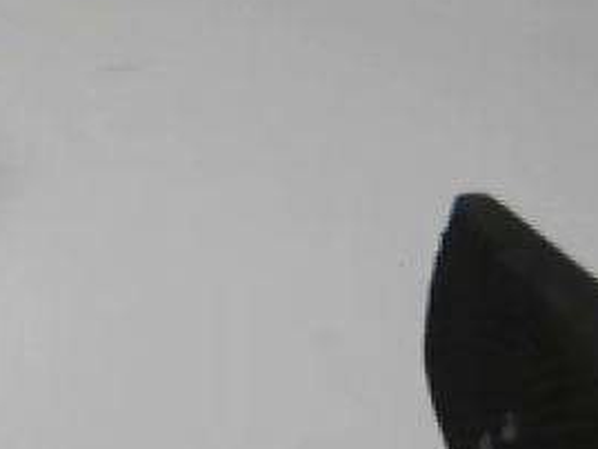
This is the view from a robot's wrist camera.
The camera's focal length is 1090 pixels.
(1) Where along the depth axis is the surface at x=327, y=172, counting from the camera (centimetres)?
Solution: About 39.0 centimetres.
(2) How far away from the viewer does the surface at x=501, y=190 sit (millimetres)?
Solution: About 396 millimetres.
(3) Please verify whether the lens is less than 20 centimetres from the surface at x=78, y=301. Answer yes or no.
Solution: No.
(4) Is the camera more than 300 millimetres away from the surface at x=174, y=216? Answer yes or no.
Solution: Yes.
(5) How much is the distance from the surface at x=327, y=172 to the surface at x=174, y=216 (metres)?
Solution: About 0.057 metres.
